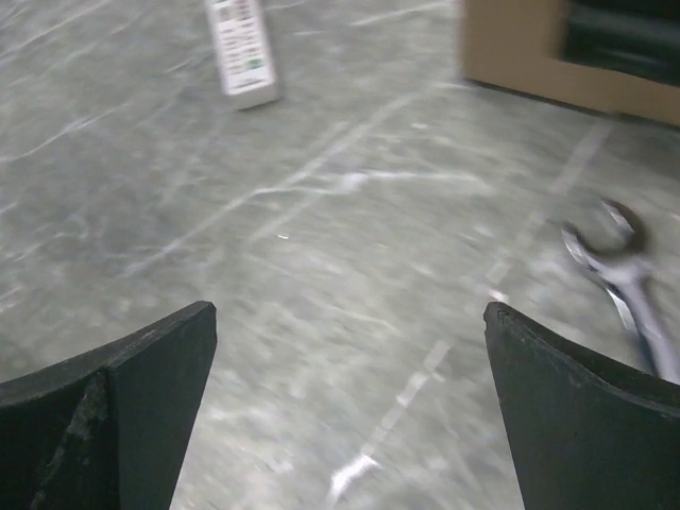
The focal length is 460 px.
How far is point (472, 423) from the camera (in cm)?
26.1
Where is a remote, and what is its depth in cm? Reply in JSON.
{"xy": [230, 36], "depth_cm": 33.4}
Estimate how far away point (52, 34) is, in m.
0.38
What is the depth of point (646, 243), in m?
0.27
